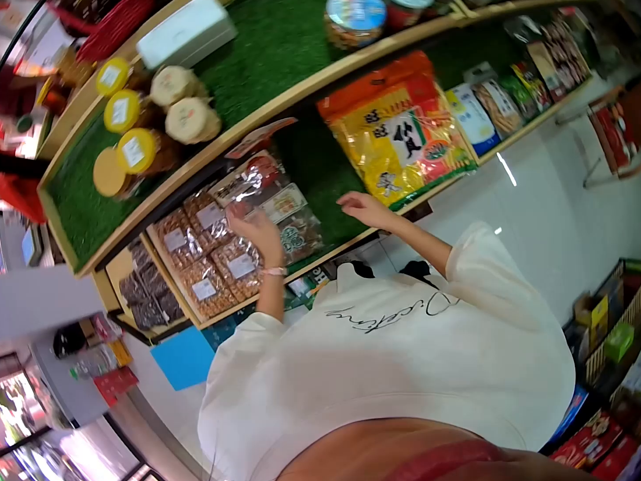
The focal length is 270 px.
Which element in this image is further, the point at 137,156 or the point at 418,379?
the point at 137,156

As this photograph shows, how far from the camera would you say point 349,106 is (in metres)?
0.718

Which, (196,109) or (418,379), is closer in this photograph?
(418,379)

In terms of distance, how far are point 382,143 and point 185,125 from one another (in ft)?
1.890

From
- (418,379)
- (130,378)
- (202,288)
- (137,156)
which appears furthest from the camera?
(130,378)

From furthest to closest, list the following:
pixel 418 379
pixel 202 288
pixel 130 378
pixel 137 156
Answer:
pixel 130 378 > pixel 202 288 > pixel 137 156 > pixel 418 379

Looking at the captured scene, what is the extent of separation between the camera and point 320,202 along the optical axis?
33.42 inches

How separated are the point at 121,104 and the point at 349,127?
2.015 ft

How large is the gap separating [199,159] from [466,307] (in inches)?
19.17

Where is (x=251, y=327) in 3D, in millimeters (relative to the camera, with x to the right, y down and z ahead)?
(-123, 159, 460)

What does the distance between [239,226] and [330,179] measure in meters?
0.394

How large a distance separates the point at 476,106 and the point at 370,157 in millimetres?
485

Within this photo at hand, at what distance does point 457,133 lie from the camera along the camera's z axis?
28.83 inches

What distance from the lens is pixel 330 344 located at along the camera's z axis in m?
0.278

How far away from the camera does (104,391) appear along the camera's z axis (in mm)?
1483

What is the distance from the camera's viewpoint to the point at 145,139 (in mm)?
328

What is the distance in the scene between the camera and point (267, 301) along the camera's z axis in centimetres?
51.3

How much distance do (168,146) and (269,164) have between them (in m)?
0.388

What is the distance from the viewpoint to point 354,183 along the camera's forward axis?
0.843 meters

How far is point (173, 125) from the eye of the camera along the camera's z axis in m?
0.339

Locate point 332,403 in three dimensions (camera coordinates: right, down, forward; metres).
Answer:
(0.012, 0.136, 0.195)

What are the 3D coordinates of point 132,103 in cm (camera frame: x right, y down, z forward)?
(-29.5, -21.9, 30.8)
